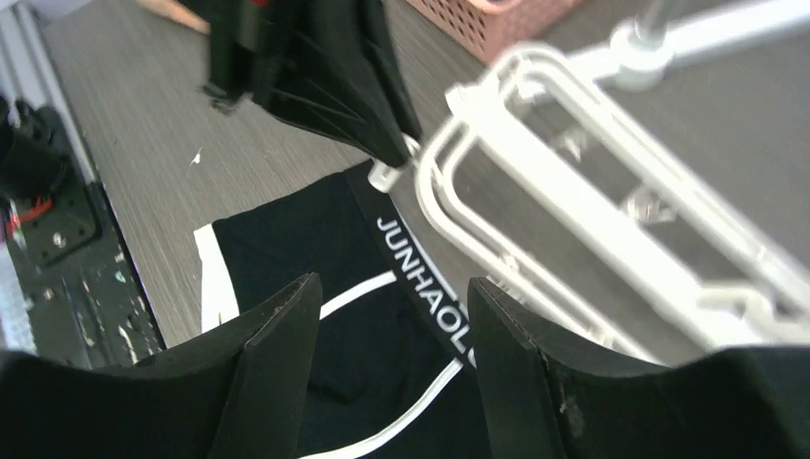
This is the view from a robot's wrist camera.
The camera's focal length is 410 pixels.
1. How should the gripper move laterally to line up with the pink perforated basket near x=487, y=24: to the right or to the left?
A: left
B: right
B
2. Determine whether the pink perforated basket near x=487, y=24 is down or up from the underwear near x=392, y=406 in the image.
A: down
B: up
B
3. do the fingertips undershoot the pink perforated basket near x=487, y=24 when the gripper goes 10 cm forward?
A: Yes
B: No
A
